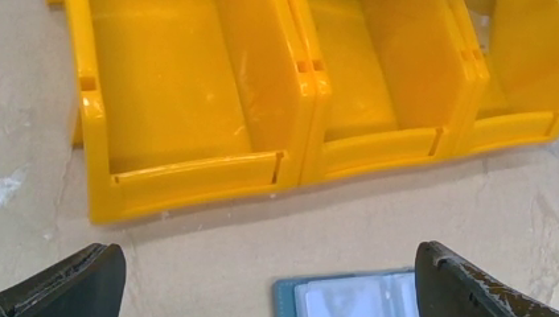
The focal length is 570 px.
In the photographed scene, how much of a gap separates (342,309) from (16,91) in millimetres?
230

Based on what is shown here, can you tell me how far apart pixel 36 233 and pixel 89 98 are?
92 millimetres

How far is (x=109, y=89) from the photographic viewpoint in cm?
34.1

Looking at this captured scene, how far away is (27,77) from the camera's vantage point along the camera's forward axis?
327mm

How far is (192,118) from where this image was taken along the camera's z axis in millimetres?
357

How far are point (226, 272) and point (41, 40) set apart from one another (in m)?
0.17

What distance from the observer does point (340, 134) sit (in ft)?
1.30

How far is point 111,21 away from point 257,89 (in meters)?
0.10

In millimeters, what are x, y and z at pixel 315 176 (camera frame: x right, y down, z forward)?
(21, 11, 341)

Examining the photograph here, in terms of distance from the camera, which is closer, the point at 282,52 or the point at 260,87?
the point at 282,52

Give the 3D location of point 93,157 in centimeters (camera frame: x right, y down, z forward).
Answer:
(-8.7, 0.0, 26.7)

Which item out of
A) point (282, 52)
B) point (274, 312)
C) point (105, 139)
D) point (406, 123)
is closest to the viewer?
point (105, 139)

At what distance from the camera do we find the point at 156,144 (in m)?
0.34

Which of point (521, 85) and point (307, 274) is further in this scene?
point (521, 85)

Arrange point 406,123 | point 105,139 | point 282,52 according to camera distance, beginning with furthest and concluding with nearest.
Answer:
point 406,123 → point 282,52 → point 105,139

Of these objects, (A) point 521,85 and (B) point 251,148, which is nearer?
(B) point 251,148

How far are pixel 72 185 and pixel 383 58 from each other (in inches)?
9.36

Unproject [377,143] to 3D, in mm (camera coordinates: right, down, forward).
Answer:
(61, -10, 355)

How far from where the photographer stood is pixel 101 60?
344mm

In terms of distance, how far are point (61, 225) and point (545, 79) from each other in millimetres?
365

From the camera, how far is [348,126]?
0.40 m

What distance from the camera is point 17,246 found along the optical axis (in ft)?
0.98

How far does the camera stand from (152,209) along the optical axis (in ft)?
0.99
